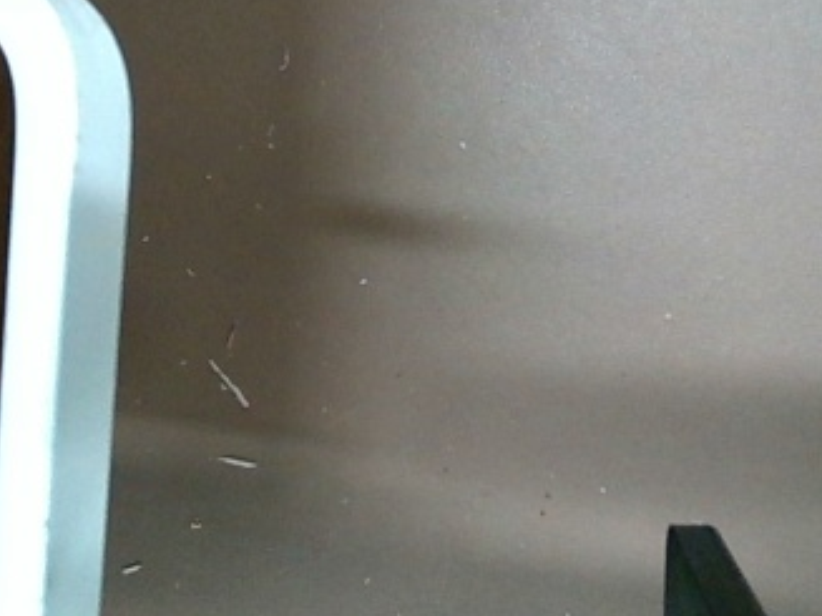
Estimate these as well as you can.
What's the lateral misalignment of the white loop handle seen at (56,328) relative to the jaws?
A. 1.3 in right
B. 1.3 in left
B

